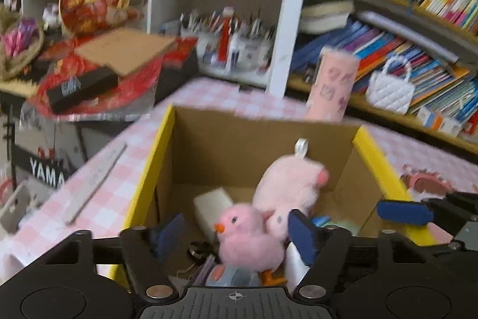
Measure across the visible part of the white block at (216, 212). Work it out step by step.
Physical size ≈ 4.7 cm
Edges: (197, 223), (233, 203)
Apparent size = √((233 - 197)² + (223 - 203)²) = 41 px
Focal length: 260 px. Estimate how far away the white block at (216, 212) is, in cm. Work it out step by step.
Distance = focal length × physical size / apparent size = 260 × 4.7 / 41 = 29.8 cm
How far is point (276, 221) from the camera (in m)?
0.265
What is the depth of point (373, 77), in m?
0.586
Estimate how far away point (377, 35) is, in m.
0.567
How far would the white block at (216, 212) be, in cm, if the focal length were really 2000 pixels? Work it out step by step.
Distance = focal length × physical size / apparent size = 2000 × 4.7 / 41 = 229.3 cm
